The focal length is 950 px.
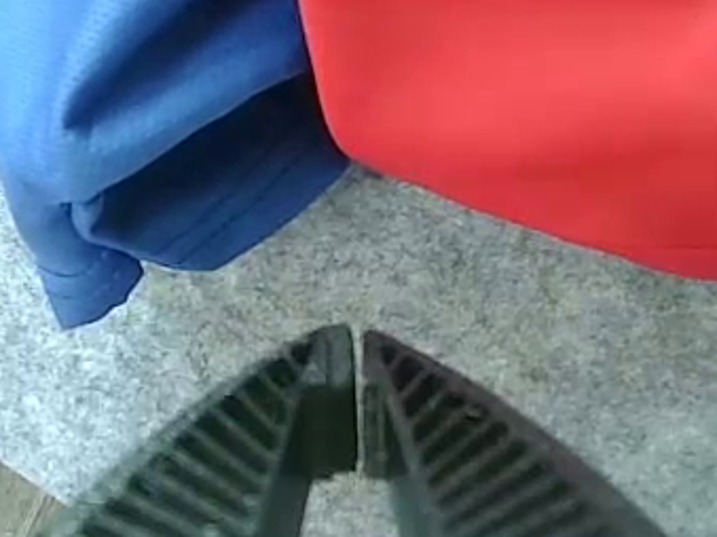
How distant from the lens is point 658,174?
161mm

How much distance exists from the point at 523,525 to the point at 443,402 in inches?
0.98

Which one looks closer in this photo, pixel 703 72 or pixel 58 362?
pixel 703 72

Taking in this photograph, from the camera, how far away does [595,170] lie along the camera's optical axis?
159 mm

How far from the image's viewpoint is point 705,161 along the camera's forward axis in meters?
0.158

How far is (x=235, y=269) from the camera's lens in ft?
0.862

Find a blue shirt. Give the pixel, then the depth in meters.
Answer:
(136,5), 0.141 meters

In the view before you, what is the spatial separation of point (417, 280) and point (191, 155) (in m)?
0.085

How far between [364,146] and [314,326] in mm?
108

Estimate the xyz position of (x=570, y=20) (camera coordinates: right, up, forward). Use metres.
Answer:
(0.033, 0.039, 0.145)

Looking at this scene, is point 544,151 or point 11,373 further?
point 11,373

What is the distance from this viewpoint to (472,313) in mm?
244

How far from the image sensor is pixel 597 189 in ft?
0.538

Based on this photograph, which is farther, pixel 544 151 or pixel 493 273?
pixel 493 273

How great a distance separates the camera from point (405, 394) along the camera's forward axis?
11.9cm

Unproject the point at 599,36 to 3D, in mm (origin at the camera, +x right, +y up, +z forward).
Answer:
(38, 37, 147)

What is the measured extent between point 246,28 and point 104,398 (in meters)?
0.160

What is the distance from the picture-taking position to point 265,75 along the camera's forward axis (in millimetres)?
153
